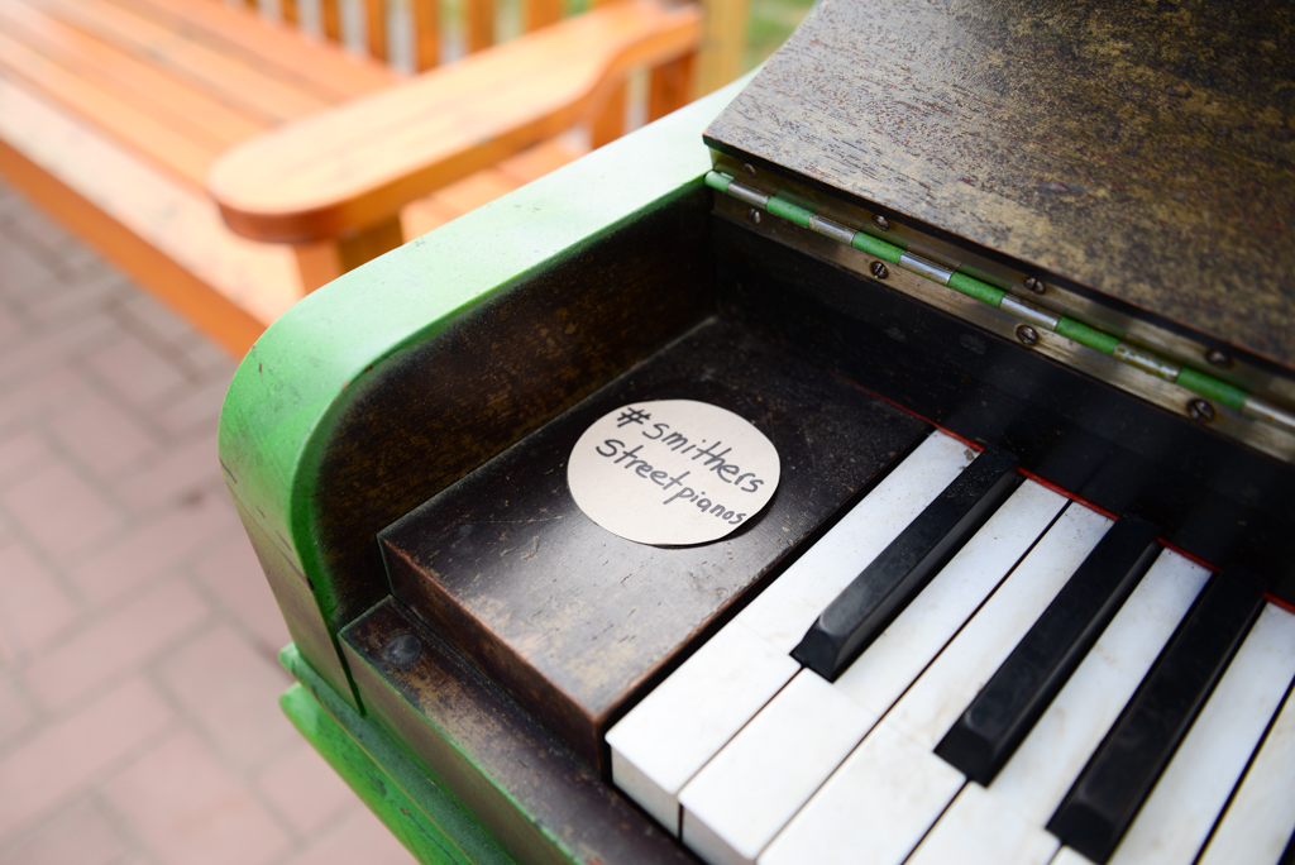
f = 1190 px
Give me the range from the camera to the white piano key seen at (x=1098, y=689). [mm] 333 millimetres
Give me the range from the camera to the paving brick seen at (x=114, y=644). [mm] 744 millimetres
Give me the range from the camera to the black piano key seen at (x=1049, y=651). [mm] 332 millimetres
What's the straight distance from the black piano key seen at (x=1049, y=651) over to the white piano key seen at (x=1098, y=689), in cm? 1.8 centimetres
